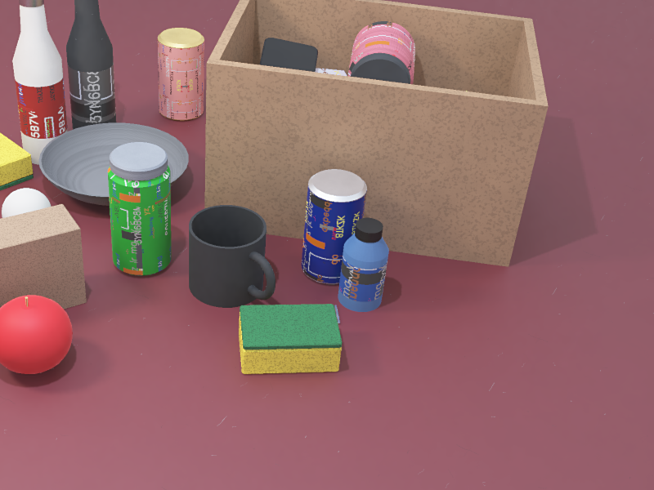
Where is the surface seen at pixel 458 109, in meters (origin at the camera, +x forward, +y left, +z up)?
(1.042, -0.146, 0.150)

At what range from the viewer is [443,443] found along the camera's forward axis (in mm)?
905

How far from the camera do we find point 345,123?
1.067 m

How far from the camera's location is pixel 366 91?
1.041 meters

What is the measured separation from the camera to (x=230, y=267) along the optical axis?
1012mm

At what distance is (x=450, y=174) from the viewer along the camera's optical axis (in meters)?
1.089

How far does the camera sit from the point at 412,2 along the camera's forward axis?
1868 millimetres

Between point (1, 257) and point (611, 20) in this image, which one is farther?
point (611, 20)

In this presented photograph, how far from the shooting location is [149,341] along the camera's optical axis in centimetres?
98.7

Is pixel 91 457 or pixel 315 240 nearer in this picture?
pixel 91 457

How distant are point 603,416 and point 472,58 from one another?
0.537 metres

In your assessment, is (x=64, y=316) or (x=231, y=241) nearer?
(x=64, y=316)

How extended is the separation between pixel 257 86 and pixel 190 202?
222 millimetres

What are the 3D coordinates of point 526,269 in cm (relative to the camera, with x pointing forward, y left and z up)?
(115.2, -24.6, -3.1)

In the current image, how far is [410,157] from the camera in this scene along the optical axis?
1082 mm

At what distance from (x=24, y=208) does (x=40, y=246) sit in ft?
0.480

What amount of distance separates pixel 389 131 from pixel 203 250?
0.252 metres
